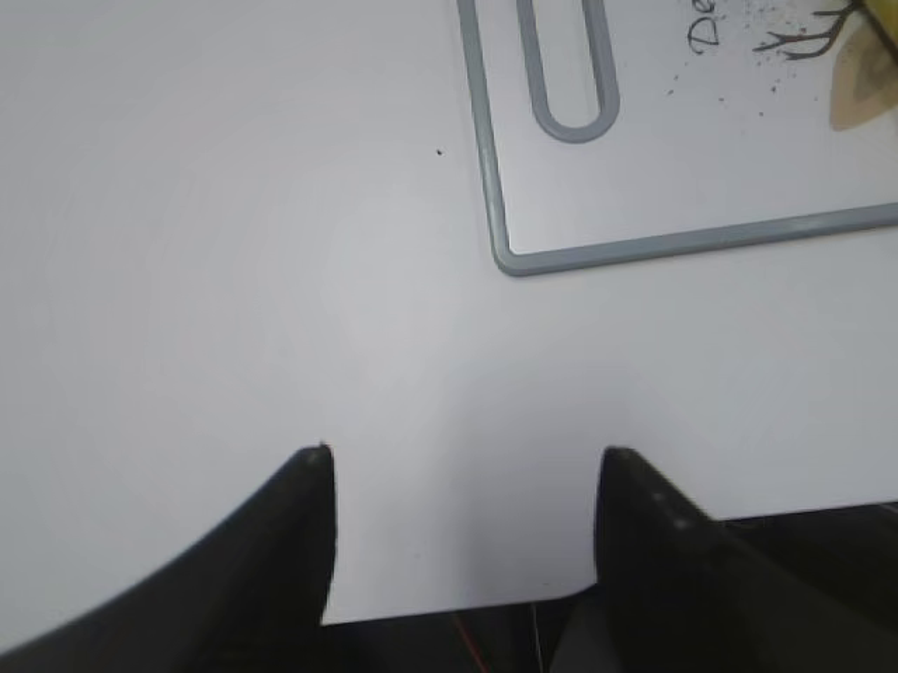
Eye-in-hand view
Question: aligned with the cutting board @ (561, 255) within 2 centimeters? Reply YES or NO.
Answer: NO

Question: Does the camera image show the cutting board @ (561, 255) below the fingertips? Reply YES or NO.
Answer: NO.

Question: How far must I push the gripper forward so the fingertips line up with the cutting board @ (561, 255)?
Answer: Roughly 20.4 centimeters.

